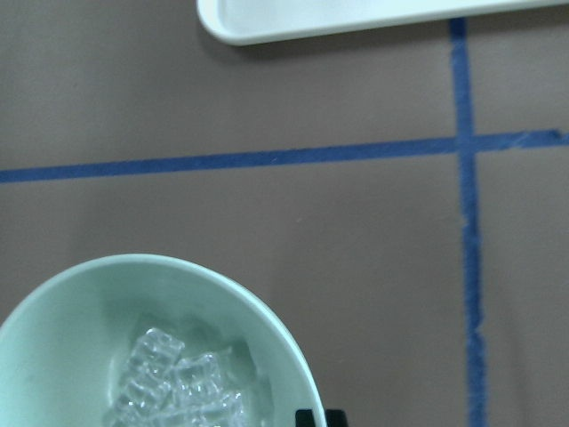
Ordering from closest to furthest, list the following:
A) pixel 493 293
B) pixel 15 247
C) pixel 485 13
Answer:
pixel 493 293 < pixel 485 13 < pixel 15 247

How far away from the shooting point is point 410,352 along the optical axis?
23.1 cm

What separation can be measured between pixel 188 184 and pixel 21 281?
142 mm

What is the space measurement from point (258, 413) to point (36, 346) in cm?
10.6

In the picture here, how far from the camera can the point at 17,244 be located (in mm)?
298

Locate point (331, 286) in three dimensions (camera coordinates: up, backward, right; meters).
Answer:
(-0.044, -0.245, 0.027)

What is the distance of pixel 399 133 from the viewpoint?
9.76 inches

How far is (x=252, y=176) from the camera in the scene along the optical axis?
0.869ft

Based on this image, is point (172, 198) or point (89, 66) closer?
point (172, 198)

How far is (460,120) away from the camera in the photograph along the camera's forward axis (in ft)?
0.79

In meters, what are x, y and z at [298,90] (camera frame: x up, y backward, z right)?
(0.079, -0.266, 0.008)

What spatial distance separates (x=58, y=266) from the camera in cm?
28.8

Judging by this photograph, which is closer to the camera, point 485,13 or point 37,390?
point 37,390

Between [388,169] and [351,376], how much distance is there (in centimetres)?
12.3

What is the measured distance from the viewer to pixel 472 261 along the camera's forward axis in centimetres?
23.0

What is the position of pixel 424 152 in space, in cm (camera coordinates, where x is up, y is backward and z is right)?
(3.5, -24.3, 8.2)

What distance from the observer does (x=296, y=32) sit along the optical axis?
261 millimetres

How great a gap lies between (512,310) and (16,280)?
1.062 feet

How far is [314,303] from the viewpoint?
9.67 inches

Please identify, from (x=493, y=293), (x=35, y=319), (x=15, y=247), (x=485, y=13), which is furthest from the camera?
(x=15, y=247)

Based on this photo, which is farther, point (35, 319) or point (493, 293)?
point (493, 293)

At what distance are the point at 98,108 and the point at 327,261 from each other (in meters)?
0.20

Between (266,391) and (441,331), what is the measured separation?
0.10 metres
